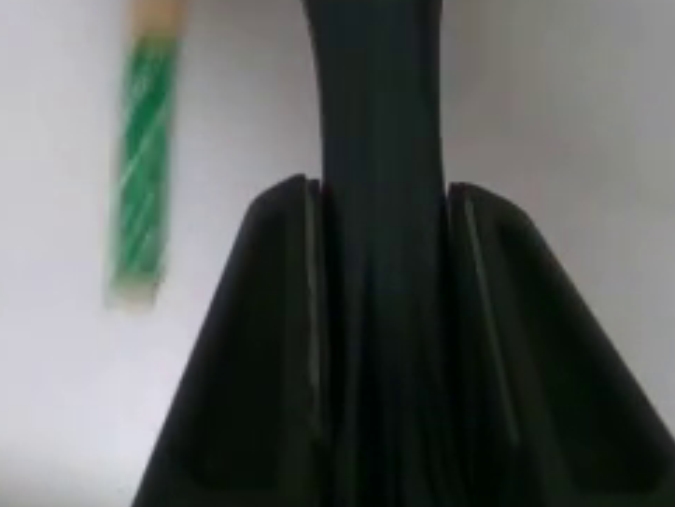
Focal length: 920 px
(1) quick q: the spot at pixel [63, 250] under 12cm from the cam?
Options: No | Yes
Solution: No
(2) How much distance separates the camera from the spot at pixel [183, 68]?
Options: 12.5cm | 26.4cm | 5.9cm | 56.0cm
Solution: 26.4cm
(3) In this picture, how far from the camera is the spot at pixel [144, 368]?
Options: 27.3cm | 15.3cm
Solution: 27.3cm
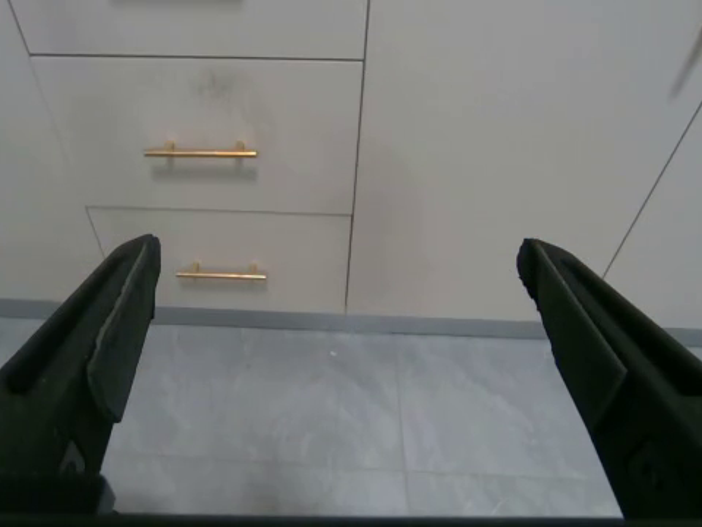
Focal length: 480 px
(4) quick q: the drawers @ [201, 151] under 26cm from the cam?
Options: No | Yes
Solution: No
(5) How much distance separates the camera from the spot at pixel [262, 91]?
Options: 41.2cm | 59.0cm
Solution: 59.0cm
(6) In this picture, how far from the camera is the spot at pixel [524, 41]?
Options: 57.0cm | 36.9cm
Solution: 57.0cm
